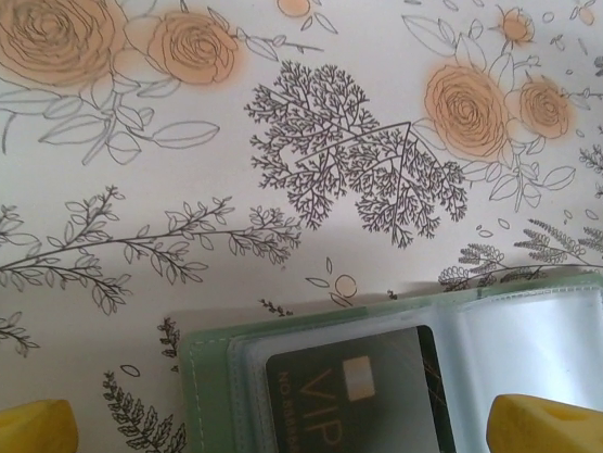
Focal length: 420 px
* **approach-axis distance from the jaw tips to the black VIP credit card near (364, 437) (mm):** 12
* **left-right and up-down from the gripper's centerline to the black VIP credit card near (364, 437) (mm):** 22 right, 20 down
